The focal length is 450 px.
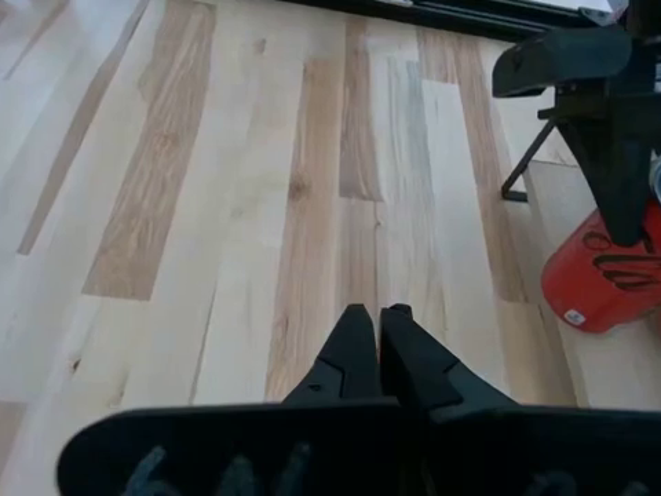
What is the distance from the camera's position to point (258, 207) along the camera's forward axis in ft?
1.207

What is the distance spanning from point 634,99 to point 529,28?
447mm

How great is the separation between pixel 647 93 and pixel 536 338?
0.204 metres

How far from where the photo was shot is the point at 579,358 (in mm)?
289

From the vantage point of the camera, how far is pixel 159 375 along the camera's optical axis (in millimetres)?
284

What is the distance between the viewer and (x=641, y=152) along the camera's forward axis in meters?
0.203

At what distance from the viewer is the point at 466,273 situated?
365 millimetres

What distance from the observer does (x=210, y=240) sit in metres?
0.344

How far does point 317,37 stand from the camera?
1.678 feet

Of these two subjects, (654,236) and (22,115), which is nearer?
(654,236)

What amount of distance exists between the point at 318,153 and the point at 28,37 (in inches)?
12.24

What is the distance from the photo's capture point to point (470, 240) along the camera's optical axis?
385 mm

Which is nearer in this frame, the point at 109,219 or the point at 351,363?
the point at 351,363

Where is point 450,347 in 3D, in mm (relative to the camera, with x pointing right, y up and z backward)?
(89, -73, -327)

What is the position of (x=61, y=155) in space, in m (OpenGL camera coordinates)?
(-0.220, 0.076, -0.366)

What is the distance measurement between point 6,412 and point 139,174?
0.193 meters

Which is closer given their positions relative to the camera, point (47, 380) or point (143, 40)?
point (47, 380)

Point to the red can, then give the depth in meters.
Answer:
(641,255), 0.231 meters
